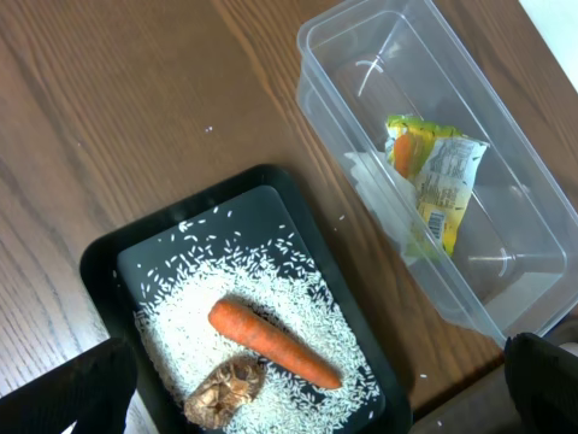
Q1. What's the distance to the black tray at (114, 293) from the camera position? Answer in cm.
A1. Approx. 33.7 centimeters.

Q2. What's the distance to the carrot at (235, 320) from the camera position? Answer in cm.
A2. Approx. 33.2 centimeters.

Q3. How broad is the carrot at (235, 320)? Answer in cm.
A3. Approx. 2.5 centimeters.

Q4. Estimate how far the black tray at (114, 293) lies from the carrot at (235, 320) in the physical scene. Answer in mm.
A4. Approx. 108 millimeters.

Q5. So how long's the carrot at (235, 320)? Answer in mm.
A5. Approx. 129 millimeters.

